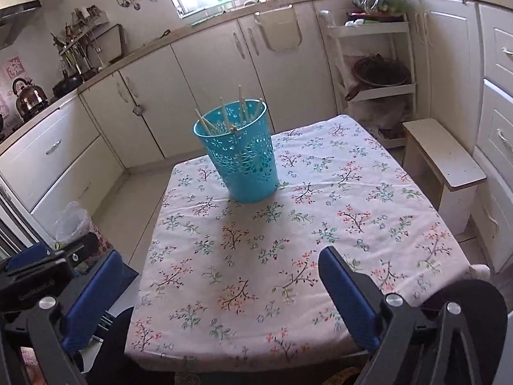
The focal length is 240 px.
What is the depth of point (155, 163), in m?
1.634
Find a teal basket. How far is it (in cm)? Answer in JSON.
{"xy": [241, 155], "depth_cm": 37.9}
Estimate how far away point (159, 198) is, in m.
1.388
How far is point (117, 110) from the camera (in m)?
1.393
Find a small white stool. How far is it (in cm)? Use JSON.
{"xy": [423, 131], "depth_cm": 62.3}
